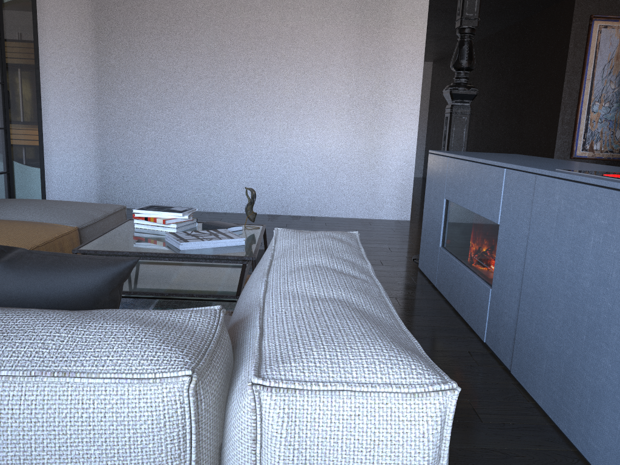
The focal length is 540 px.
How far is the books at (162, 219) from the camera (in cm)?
276.3
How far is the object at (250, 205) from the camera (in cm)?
286.2
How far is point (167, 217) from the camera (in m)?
2.771
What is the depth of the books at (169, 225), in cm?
278.9
